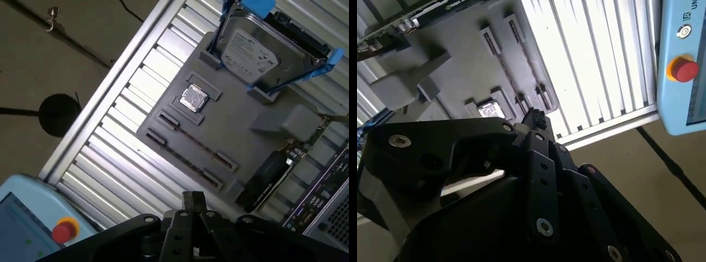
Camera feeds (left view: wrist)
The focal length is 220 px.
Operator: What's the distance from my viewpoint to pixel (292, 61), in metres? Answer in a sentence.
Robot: The z-distance from the camera to pixel (292, 61) is 0.213 metres.
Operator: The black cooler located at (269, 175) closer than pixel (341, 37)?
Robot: yes
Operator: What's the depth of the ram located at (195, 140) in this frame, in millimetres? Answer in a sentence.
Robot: The z-distance from the camera to the ram located at (195, 140) is 347 millimetres.
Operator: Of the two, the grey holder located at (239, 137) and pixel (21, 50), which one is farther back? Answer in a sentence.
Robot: As for the grey holder located at (239, 137) and pixel (21, 50), the farther away is pixel (21, 50).
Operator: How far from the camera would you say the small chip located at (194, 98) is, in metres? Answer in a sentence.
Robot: Relative to the camera, the small chip located at (194, 98) sits at a depth of 0.333 metres.
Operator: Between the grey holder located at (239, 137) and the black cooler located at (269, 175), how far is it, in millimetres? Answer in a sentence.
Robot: Measured point to point, the black cooler located at (269, 175) and the grey holder located at (239, 137) are 82 millimetres apart.
